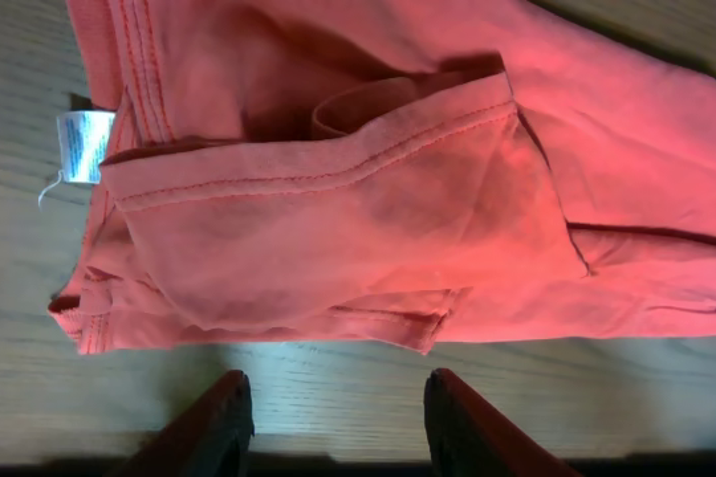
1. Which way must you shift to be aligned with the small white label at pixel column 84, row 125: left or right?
Left
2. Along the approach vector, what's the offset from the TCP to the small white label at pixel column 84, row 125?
10.6 centimeters
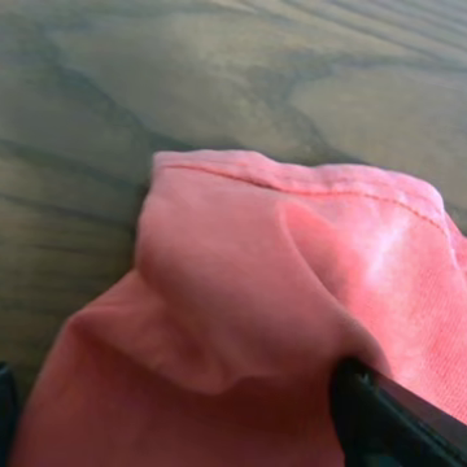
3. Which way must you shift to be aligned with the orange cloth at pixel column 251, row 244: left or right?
Right
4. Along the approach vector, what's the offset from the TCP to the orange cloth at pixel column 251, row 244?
3.0 centimeters
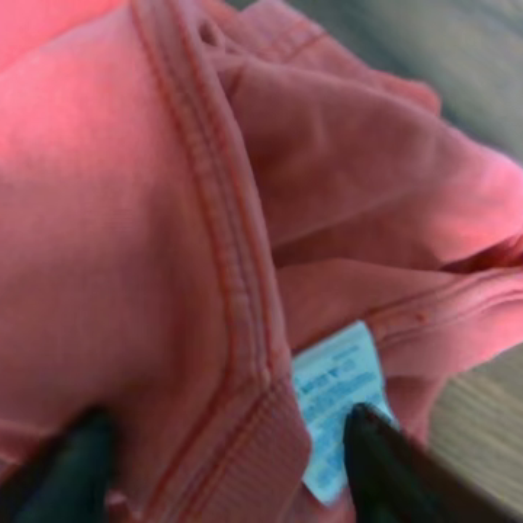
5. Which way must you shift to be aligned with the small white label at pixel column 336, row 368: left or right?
Right
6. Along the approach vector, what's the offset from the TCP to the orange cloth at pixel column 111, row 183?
1.8 centimeters
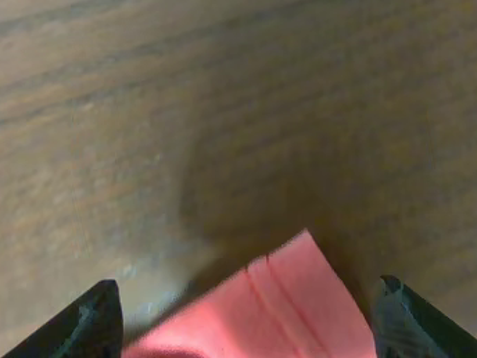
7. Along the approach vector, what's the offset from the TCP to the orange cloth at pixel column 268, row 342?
1.7 centimeters
